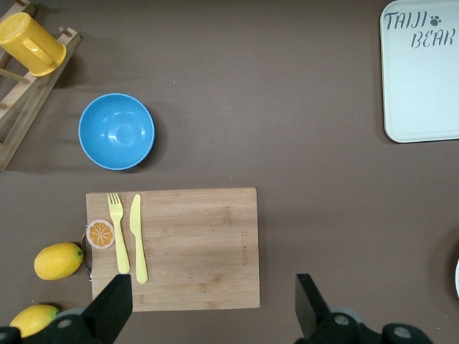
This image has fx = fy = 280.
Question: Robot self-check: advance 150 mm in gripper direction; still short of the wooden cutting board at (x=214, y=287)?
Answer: Yes

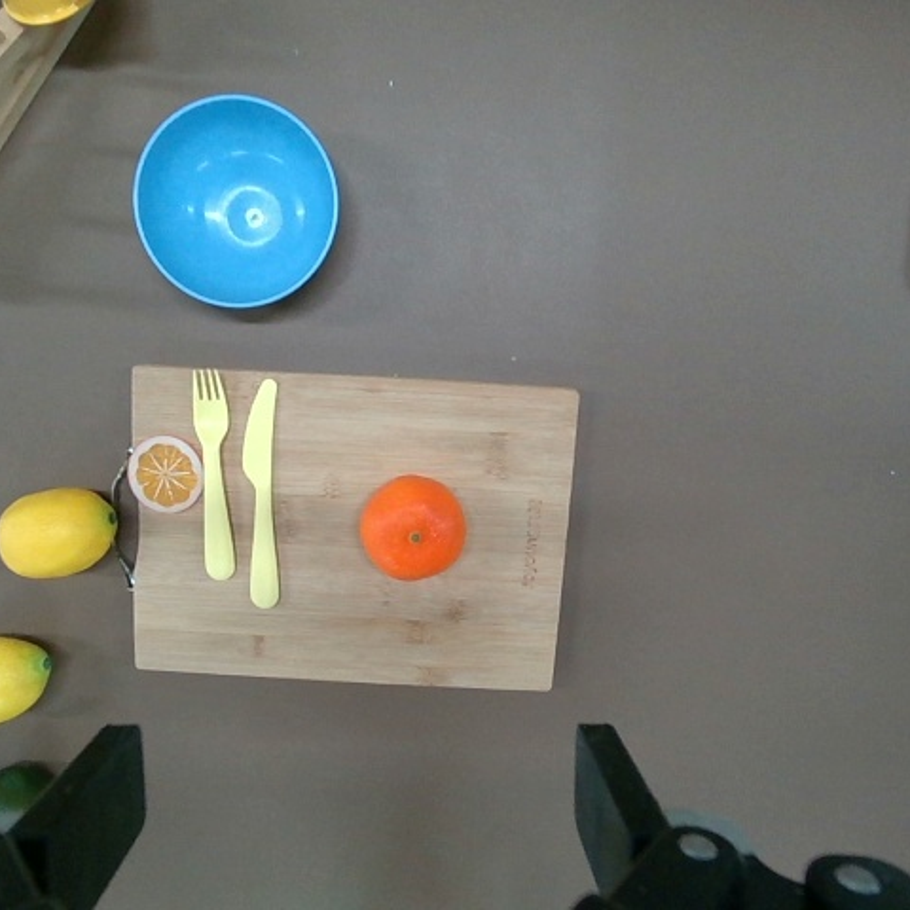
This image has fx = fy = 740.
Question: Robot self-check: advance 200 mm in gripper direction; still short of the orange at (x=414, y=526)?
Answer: Yes

